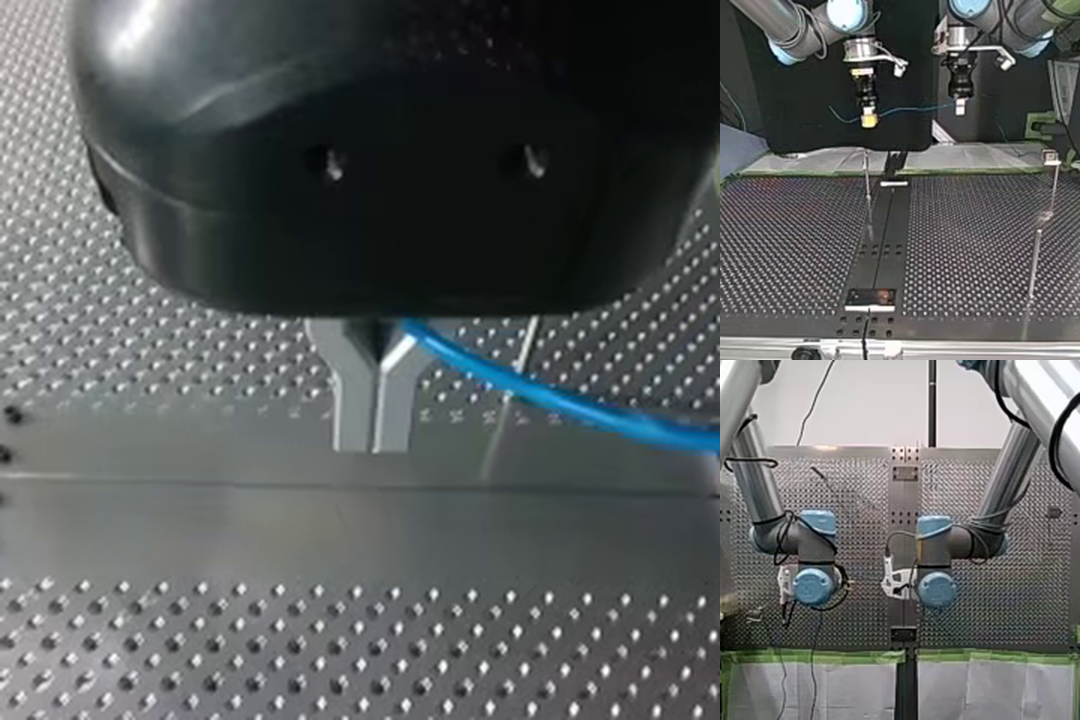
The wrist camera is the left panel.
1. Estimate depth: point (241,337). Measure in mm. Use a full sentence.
Point (241,337) has a depth from the camera of 594 mm.
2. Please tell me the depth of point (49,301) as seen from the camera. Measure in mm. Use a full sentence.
Judging by eye, point (49,301) is 601 mm from the camera.
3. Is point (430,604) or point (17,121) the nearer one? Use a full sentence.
Of point (17,121) and point (430,604), the one nearer the lens is point (430,604).
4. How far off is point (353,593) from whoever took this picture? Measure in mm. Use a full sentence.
In this image, the depth of point (353,593) is roughly 471 mm.
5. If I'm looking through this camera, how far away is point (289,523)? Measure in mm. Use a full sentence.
From where the picture was taken, point (289,523) is about 495 mm away.
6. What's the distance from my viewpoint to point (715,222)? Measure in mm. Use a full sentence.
Point (715,222) appears at a camera distance of 722 mm.
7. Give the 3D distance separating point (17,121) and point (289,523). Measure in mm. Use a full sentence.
distance from point (17,121) to point (289,523) is roughly 456 mm
